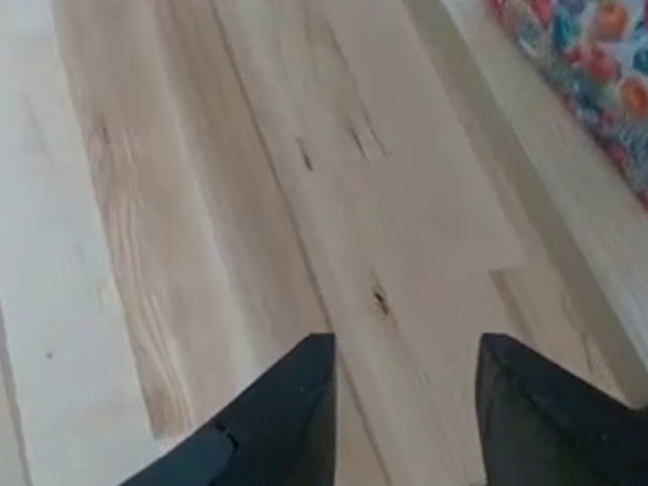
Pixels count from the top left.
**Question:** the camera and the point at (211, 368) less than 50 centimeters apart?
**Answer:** Yes

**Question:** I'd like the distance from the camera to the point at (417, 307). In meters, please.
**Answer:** Roughly 0.303 meters

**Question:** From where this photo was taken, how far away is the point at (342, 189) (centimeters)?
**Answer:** Roughly 32.5 centimeters

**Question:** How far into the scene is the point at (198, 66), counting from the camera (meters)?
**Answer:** Roughly 0.345 meters

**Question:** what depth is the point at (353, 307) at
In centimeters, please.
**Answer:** Roughly 30.0 centimeters

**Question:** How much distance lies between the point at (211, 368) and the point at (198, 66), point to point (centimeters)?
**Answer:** Roughly 15.0 centimeters

